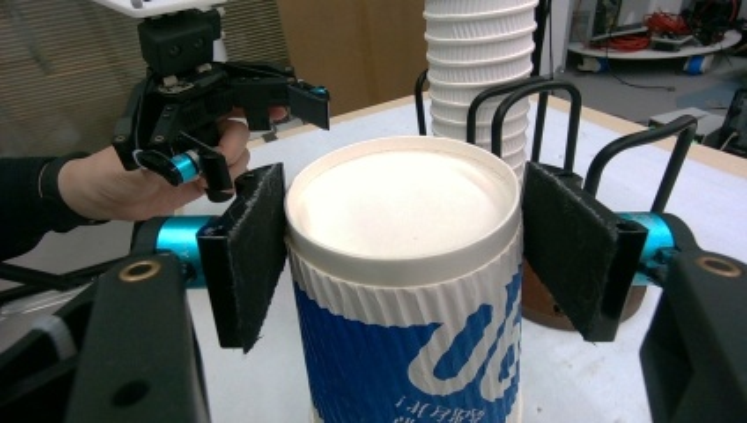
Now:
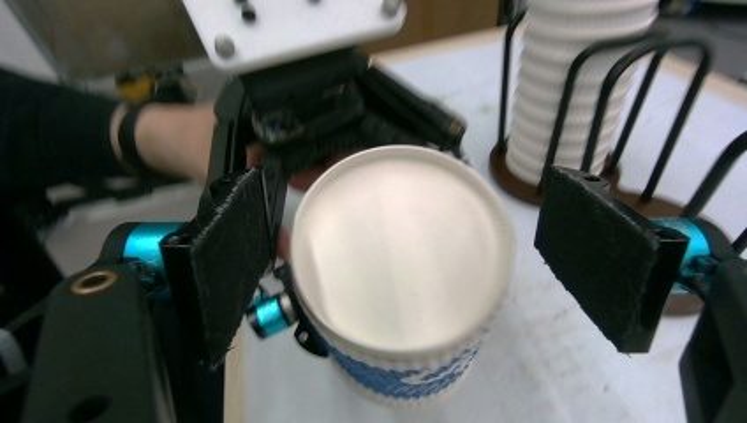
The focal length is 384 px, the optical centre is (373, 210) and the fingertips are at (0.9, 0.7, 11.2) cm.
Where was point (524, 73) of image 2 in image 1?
[435, 121]
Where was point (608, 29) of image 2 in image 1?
[496, 77]
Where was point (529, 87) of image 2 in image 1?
[441, 132]
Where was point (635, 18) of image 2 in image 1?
[516, 67]
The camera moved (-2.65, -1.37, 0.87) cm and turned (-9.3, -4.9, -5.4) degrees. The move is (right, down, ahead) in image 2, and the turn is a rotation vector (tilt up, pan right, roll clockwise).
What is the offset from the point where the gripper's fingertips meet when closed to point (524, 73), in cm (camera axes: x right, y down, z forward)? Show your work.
In image 1: (435, 121)
Lens distortion: small
Corrected for the turn = (435, 121) rotated by (9.3, 4.9, 5.4) degrees = (485, 58)
Disparity in x = 485 - 524 = -39 px
Pixels from centre = 485 - 373 = 112 px
Depth = (focal length * move right - pixels from centre * move ahead) / disparity = (384 * (-2.65) - 112 * 0.87) / (-39) = (-1017.6 - 97.44) / (-39) = -1115.04 / (-39) = 28.6 cm
Right of the camera = (x - centre x) * depth / focal length = (524 - 373) * 28.6 / 384 = 11.2 cm
Down from the camera = (y - centre y) * depth / focal length = (73 - 210) * 28.6 / 384 = -10.2 cm
From the fingertips = (right, down, depth) - fingertips = (11.2, -10.2, 28.6) - (0.9, 0.7, 11.2) = (10.3, -10.9, 17.4) cm
If I closed now, would that point be between the fingertips? no
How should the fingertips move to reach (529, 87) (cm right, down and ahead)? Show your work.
In image 1: (441, 132)
Lens distortion: small
Corrected for the turn = (441, 132) rotated by (9.3, 4.9, 5.4) degrees = (490, 71)
Disparity in x = 490 - 529 = -39 px
Pixels from centre = 490 - 373 = 117 px
Depth = (focal length * move right - pixels from centre * move ahead) / disparity = (384 * (-2.65) - 117 * 0.87) / (-39) = (-1017.6 - 101.79) / (-39) = -1119.39 / (-39) = 28.7 cm
Right of the camera = (x - centre x) * depth / focal length = (529 - 373) * 28.7 / 384 = 11.7 cm
Down from the camera = (y - centre y) * depth / focal length = (87 - 210) * 28.7 / 384 = -9.2 cm
From the fingertips = (right, down, depth) - fingertips = (11.7, -9.2, 28.7) - (0.9, 0.7, 11.2) = (10.8, -9.9, 17.5) cm
If I closed now, would that point be between the fingertips? no
